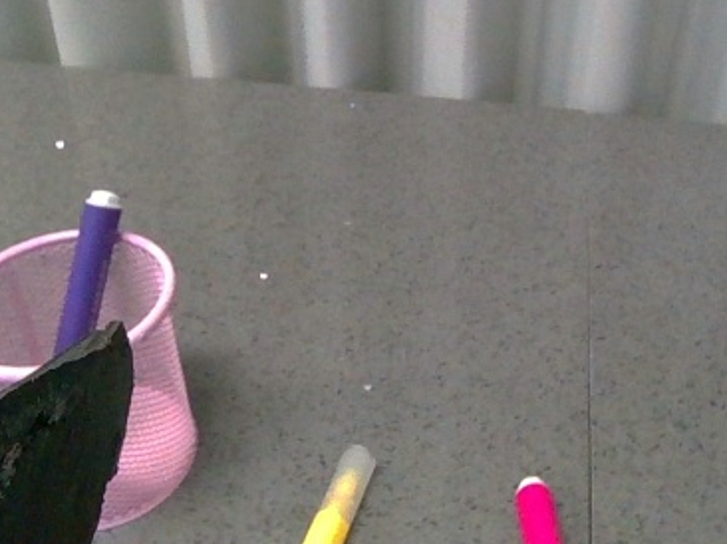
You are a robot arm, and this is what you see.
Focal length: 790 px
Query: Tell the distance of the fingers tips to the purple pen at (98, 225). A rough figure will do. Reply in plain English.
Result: The straight-line distance between the gripper tips and the purple pen at (98, 225) is 25 centimetres.
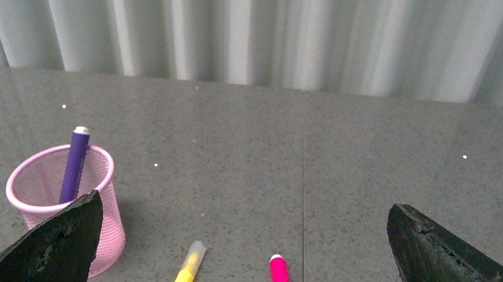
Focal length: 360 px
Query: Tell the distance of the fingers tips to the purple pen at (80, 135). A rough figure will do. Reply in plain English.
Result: The straight-line distance between the gripper tips and the purple pen at (80, 135) is 25 centimetres.
